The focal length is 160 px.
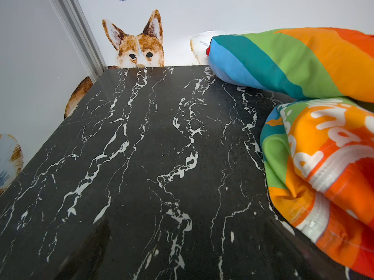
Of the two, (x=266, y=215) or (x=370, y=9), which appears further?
(x=370, y=9)

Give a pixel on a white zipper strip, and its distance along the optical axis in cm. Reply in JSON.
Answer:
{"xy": [315, 219], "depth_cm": 14.6}

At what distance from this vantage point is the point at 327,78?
15.6cm

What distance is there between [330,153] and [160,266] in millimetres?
159

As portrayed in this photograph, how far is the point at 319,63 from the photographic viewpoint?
16.4 cm

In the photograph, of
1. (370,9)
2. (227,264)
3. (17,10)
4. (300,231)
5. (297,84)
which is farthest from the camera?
(370,9)

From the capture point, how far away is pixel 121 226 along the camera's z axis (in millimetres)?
167

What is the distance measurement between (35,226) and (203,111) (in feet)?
0.844

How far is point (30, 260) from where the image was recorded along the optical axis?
0.155 meters

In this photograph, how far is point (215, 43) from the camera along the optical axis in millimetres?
302

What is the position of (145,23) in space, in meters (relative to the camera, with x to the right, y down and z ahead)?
(-0.098, -0.261, 0.369)

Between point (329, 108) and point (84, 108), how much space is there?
1.199 ft

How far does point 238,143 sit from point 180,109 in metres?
0.116

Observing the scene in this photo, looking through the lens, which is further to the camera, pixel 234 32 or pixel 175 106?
pixel 234 32

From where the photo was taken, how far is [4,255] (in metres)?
0.160

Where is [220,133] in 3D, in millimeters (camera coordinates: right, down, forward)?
(50, -10, 238)

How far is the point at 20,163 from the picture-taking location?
0.884ft

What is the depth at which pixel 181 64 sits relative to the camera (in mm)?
421

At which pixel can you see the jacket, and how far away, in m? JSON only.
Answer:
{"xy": [344, 157], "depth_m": 0.132}
